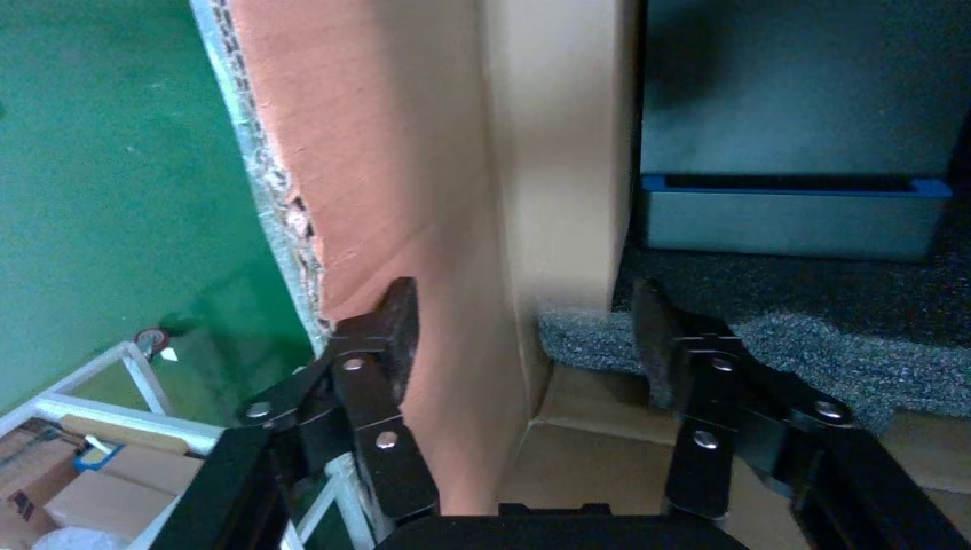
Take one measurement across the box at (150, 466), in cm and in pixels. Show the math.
Actual size ≈ 7.8 cm
Opposite edges: (146, 485), (155, 450)
Apparent size = √((155 - 146)² + (485 - 450)²) = 36 px
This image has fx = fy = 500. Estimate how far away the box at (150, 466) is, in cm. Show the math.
Depth = focal length × actual size / apparent size = 500 × 7.8 / 36 = 108.3 cm
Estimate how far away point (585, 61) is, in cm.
21.5
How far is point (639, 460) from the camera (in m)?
0.302
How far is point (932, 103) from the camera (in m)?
0.251
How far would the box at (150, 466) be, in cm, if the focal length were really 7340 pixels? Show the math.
Depth = focal length × actual size / apparent size = 7340 × 7.8 / 36 = 1590.3 cm
